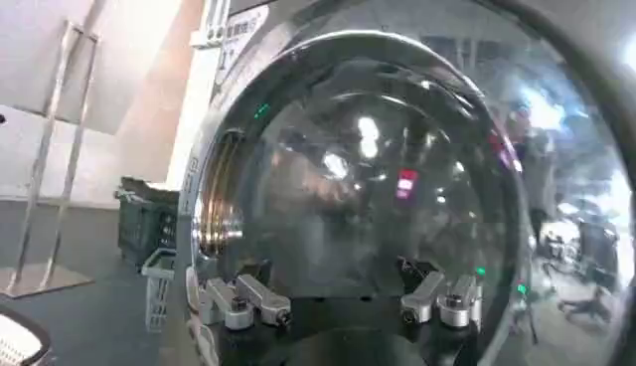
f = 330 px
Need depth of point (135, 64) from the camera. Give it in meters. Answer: It's 1.53 metres away.
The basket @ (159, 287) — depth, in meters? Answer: Roughly 1.06 metres.
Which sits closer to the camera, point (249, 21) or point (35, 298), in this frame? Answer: Closer: point (249, 21)
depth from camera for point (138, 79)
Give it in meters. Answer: Close to 1.57 metres.
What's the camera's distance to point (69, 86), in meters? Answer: Roughly 1.31 metres.
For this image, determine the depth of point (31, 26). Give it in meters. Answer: It's about 1.15 metres away.
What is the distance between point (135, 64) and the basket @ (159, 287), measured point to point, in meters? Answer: Looks like 1.09 metres.
